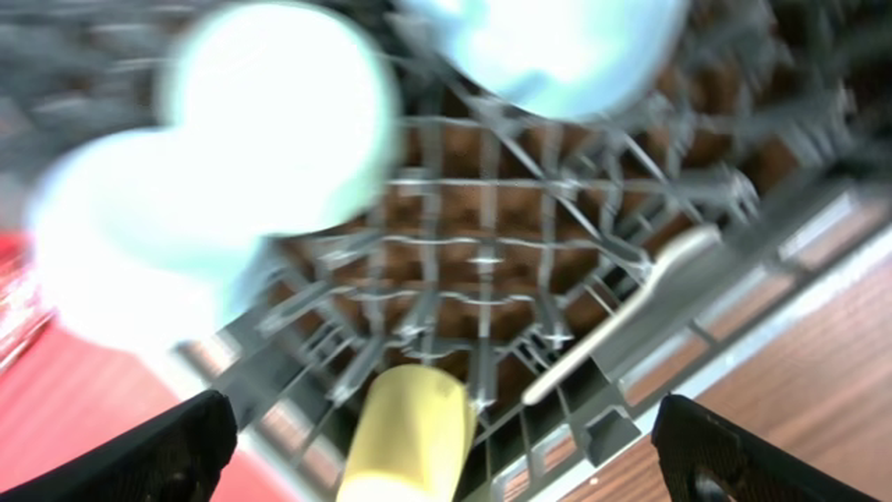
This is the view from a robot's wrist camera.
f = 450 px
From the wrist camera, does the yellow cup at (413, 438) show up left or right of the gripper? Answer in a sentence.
In this image, the yellow cup at (413, 438) sits on the gripper's left.

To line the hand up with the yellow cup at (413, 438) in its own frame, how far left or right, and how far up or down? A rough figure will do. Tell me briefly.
The gripper should go 1 in left and 5 in down.

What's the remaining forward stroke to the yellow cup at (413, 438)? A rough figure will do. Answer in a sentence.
Along the gripper's pointing direction, the yellow cup at (413, 438) lies ahead of the fingertips by 4 in.

